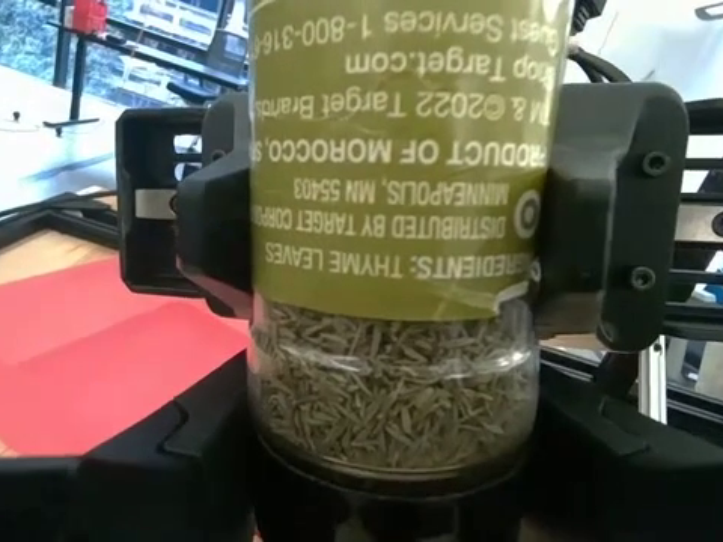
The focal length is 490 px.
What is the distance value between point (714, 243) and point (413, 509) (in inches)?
4.22

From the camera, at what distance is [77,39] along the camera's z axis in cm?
391.9

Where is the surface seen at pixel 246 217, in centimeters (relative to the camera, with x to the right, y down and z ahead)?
(-1.8, -0.8, 7.4)

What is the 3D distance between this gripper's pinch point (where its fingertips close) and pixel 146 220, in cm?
8.5

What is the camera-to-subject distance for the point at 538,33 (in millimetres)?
65

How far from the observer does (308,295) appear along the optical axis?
0.068 metres

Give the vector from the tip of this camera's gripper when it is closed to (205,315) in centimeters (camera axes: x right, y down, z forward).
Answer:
(-16.7, 2.6, 39.1)

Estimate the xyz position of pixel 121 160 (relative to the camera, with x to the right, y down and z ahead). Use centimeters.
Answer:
(-7.2, -3.3, 14.2)

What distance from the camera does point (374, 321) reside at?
6.6 cm

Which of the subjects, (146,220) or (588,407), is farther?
(146,220)

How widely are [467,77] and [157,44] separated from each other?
4721mm

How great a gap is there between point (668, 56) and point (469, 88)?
15.487 feet

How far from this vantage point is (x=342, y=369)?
0.220ft

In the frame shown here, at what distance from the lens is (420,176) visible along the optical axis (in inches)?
2.50

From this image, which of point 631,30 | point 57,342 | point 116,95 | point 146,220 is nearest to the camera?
point 146,220

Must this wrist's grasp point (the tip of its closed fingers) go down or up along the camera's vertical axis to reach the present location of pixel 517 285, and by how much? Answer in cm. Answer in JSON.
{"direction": "up", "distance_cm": 1.8}

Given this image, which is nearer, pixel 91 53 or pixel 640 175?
pixel 640 175

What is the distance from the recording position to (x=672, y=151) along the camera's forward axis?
0.354 feet

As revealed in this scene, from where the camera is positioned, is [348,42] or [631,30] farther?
[631,30]

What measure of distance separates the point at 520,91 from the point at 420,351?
0.037 metres

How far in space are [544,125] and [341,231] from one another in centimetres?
3.2

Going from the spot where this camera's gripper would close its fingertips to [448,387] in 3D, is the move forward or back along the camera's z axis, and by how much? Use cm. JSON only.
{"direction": "back", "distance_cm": 4.3}

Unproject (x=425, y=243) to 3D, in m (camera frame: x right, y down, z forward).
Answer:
(0.008, -0.004, 0.064)

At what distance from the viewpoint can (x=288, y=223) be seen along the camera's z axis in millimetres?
69

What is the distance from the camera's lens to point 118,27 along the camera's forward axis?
156.90 inches

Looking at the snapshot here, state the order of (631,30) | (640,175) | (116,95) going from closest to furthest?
(640,175), (631,30), (116,95)

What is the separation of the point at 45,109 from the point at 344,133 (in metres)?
4.774
